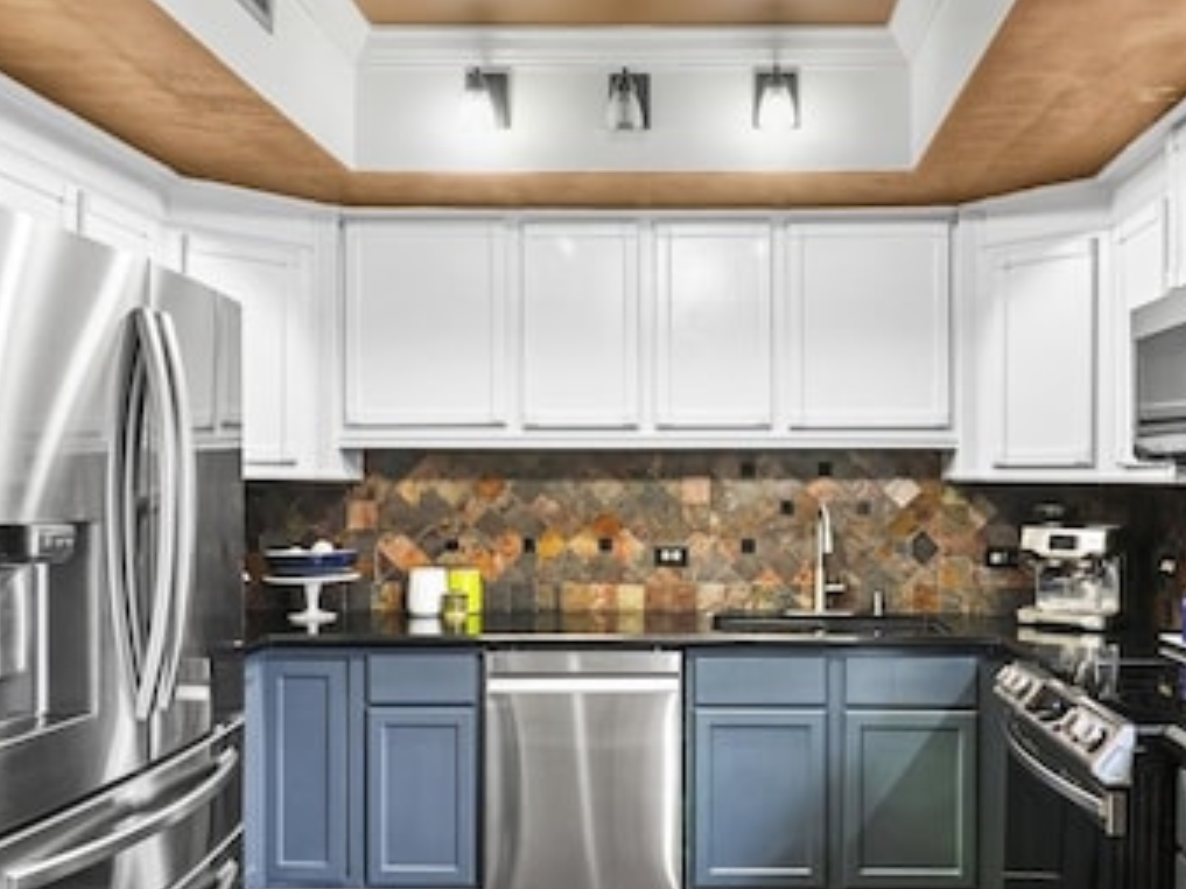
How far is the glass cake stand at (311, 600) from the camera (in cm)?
454.3
